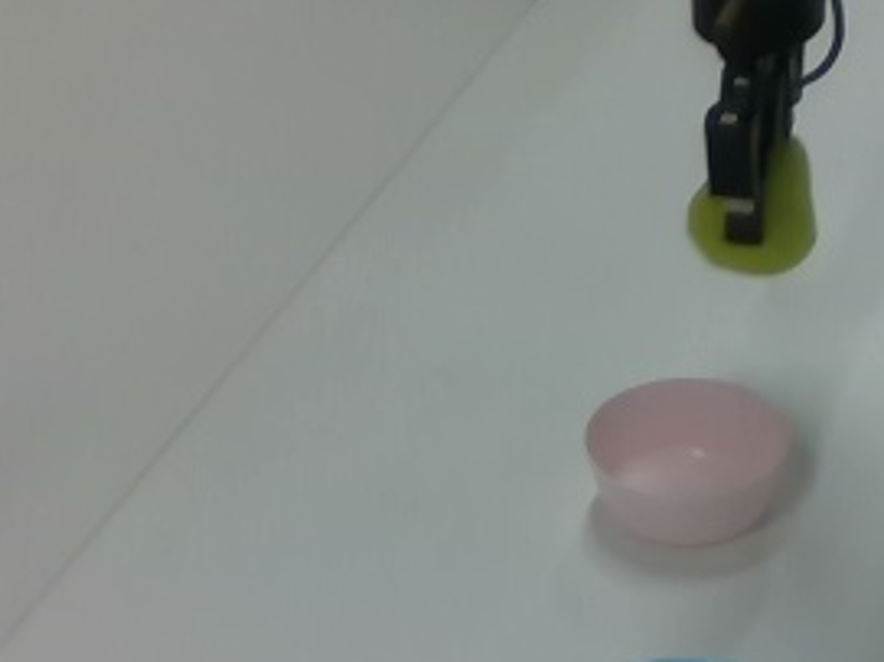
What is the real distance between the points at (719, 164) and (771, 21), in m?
0.083
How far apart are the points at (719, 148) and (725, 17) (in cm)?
7.0
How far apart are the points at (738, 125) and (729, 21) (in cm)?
5.6
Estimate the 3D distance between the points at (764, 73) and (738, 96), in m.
0.020
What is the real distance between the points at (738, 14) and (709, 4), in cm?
1.8
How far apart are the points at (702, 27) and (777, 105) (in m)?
0.062
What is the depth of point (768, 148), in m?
1.116
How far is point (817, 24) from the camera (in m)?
1.081
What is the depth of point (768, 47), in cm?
107.4
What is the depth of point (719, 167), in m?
1.099
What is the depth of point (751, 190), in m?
1.104
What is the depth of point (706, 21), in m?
1.082
